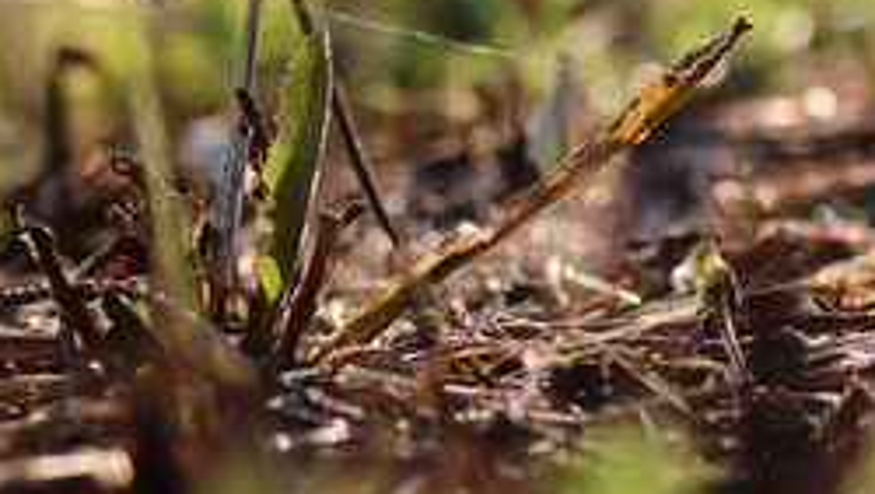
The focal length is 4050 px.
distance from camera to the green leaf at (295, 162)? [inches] 19.7
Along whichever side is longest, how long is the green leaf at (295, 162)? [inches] 1.4
